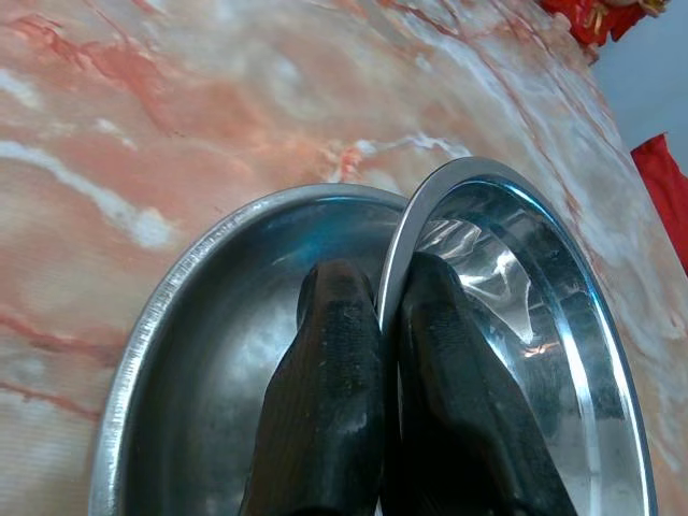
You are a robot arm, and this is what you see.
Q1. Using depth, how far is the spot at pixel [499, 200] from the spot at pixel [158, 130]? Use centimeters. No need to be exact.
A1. They're about 14 centimeters apart.

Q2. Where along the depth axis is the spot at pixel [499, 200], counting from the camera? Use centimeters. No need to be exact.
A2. 15 centimeters from the camera.

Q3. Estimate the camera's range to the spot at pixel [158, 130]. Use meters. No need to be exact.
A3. Roughly 0.18 meters.

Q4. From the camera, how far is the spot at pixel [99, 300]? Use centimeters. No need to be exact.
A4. The spot at pixel [99, 300] sits about 14 centimeters away.

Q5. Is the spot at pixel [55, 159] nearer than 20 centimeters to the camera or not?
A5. Yes.

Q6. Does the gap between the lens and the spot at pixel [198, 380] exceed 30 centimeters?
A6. No.

